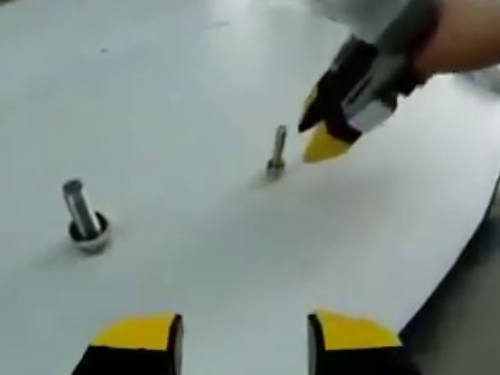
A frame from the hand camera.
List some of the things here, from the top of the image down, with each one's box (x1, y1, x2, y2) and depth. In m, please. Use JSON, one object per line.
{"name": "metal bolt", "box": [266, 124, 288, 177], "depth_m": 0.354}
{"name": "metal bolt", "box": [62, 180, 101, 240], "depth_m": 0.254}

